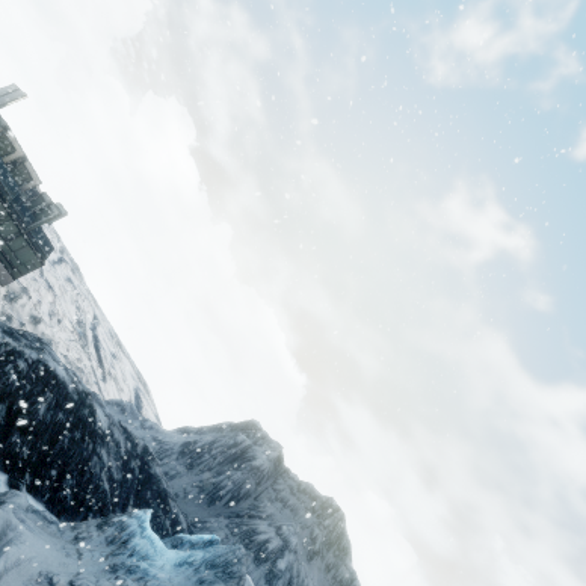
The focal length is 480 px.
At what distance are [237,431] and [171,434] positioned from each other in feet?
19.2

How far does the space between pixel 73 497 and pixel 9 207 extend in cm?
1584

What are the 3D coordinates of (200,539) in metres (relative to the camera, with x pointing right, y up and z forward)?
(-3.09, -8.10, 15.83)

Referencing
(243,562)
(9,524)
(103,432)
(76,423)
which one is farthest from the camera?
(103,432)

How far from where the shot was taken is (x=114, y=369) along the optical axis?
170ft

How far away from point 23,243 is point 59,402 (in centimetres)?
1238

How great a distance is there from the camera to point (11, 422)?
15381mm

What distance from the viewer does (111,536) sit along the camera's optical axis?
1330 centimetres

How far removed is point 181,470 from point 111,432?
1174 cm

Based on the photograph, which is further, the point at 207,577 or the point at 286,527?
the point at 286,527

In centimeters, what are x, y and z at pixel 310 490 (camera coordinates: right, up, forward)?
(123, -1523, 3765)

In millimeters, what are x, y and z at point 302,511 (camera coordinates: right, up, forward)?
(619, -16111, 35968)

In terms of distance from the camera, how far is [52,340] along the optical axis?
102 ft

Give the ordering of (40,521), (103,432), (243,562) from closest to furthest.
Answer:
(40,521), (243,562), (103,432)

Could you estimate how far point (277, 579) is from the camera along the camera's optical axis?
2799cm

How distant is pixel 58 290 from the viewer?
42927 millimetres

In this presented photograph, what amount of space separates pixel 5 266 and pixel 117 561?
19.6 metres

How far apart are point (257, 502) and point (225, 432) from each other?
7779mm

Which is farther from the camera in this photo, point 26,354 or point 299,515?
point 299,515

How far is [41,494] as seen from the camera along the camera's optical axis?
16.2 meters

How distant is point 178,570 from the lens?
1331 centimetres

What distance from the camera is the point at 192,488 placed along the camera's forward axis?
32648mm

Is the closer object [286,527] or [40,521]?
[40,521]
